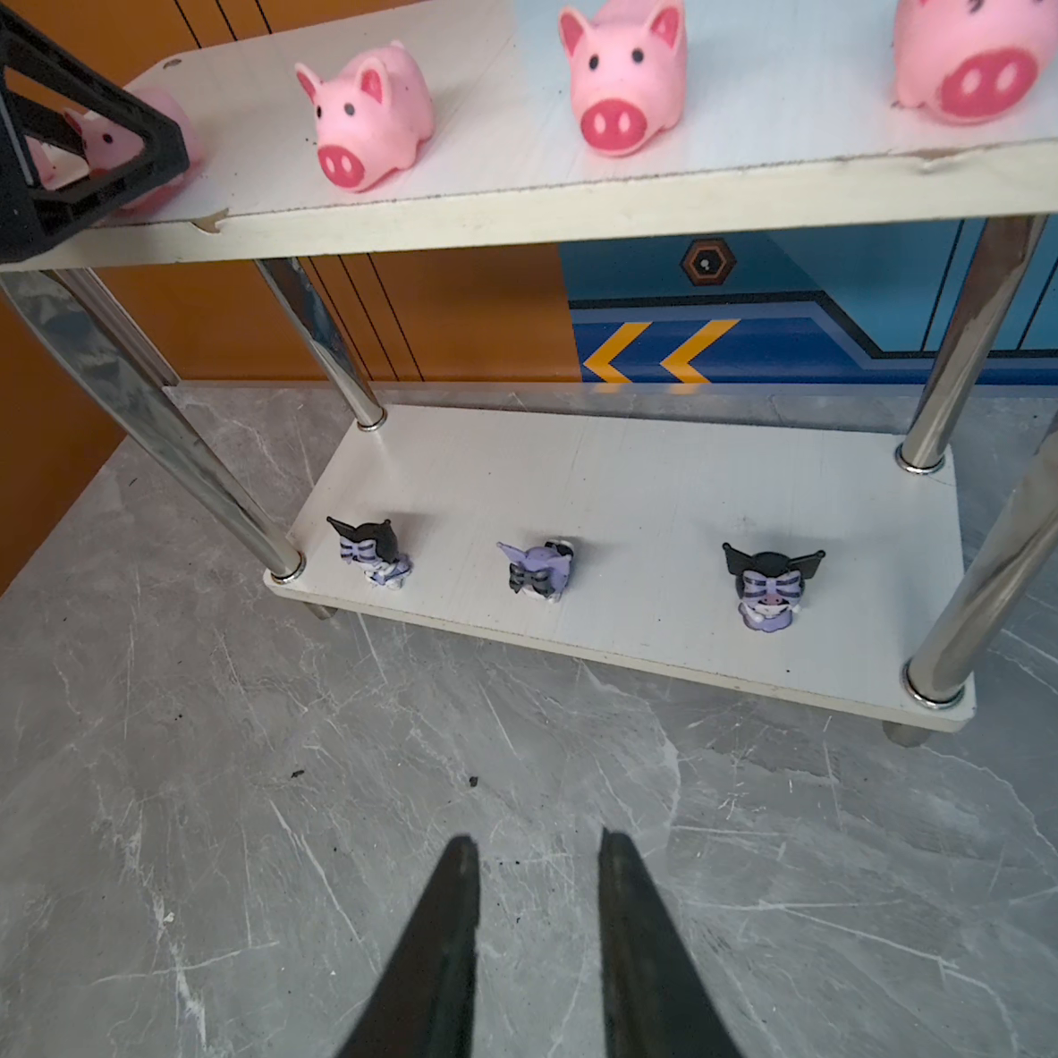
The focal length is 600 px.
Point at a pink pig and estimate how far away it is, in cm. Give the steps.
Position in the image: (630, 46)
Endpoints: (570, 85), (686, 66)
Size in pixels = sqrt((686 - 570)^2 + (85 - 66)^2) = 118 px
True size ≈ 3.0 cm
Depth = focal length * true size / size in pixels = 600 * 3.0 / 118 = 15.3 cm
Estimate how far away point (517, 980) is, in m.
0.359
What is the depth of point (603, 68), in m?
0.154
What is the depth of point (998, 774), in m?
0.362
